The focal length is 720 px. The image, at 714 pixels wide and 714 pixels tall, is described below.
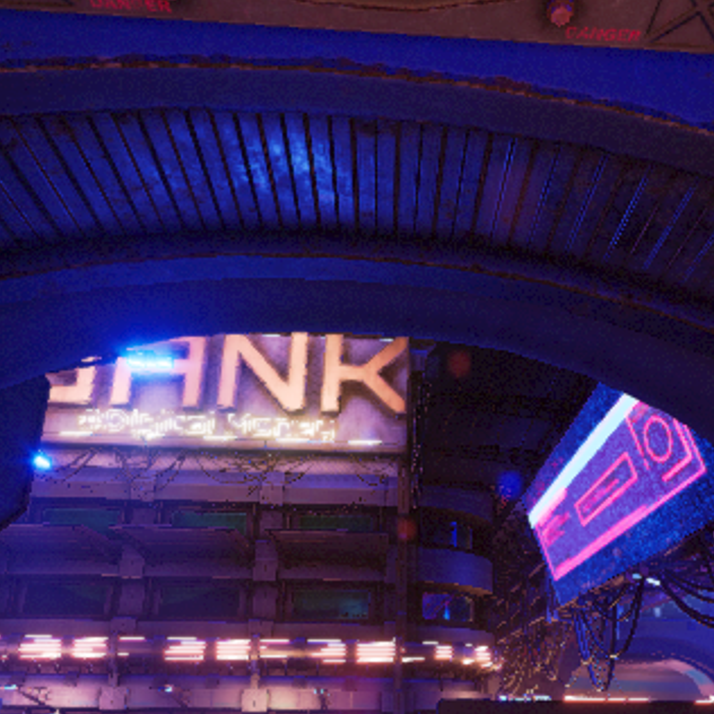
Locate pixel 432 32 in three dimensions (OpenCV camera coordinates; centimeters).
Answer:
(45, -177, 433)

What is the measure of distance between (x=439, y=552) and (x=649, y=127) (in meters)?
24.4

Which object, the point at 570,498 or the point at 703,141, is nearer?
the point at 703,141

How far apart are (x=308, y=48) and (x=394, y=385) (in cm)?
2458

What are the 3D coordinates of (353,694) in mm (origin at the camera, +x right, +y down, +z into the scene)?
(-93, 12419, 25093)

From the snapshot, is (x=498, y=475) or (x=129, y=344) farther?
(x=498, y=475)

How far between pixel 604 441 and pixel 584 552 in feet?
16.8

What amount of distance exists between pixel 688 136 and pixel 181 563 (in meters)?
26.0

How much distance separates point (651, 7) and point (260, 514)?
26728 mm

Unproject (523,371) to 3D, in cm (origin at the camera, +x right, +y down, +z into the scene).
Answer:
(452, 49, 1916)

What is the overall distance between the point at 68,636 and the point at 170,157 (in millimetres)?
24181

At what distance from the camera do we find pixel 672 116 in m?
4.96

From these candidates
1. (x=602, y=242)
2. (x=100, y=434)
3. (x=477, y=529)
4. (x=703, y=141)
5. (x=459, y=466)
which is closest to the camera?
(x=703, y=141)

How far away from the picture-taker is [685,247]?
625cm

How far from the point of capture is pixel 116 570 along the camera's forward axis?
27.6 m

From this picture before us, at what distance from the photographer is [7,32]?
5.35 metres

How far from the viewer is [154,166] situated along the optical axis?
6453 millimetres

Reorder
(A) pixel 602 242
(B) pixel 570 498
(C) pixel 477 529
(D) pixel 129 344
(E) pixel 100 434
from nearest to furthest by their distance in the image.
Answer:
1. (A) pixel 602 242
2. (D) pixel 129 344
3. (B) pixel 570 498
4. (E) pixel 100 434
5. (C) pixel 477 529

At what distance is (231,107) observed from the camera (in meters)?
5.51

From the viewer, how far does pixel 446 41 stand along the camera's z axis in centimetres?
528

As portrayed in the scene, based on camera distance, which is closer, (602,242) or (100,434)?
(602,242)

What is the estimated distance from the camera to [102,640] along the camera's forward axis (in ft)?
84.0
